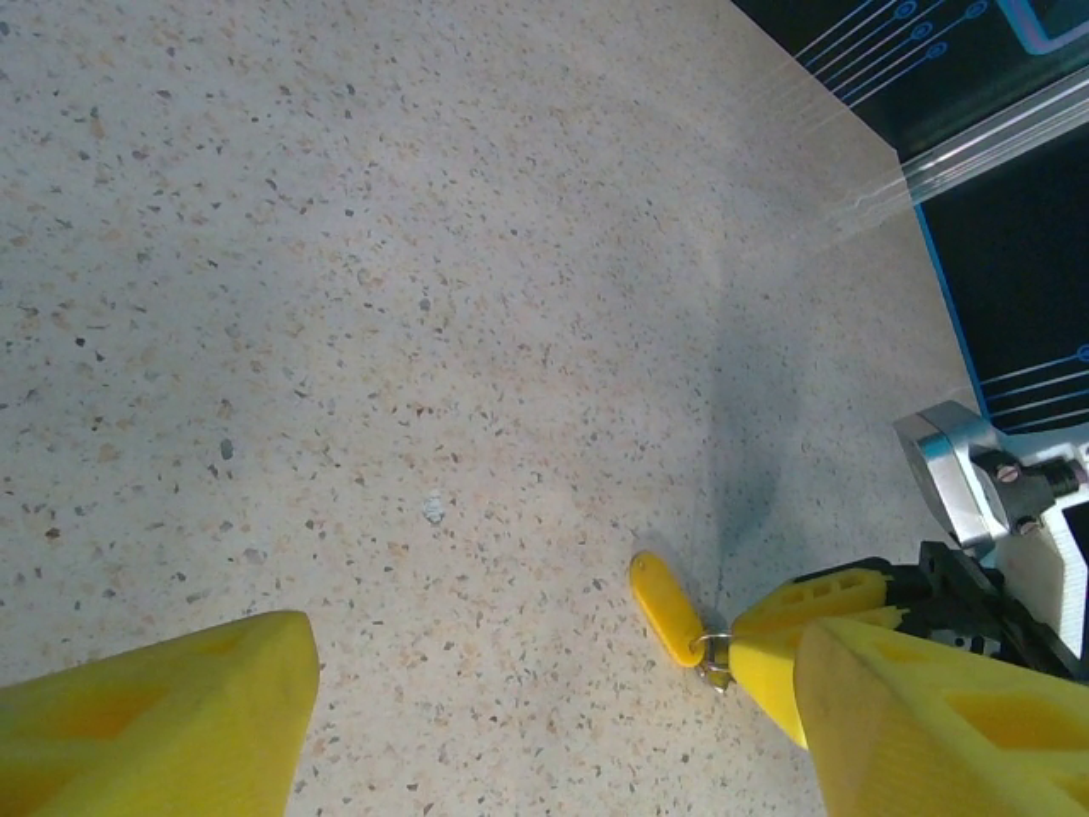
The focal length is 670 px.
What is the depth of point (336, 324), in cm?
20.4
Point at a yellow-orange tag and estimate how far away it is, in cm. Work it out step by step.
Pixel: (659, 594)
Edges: (635, 555), (699, 661)
Apparent size = sqrt((699 - 635)^2 + (661 - 555)^2) = 124 px
Actual size ≈ 4.9 cm
Distance = focal length * actual size / apparent size = 670 * 4.9 / 124 = 26.5 cm
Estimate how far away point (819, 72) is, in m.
0.62
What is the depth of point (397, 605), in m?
0.19
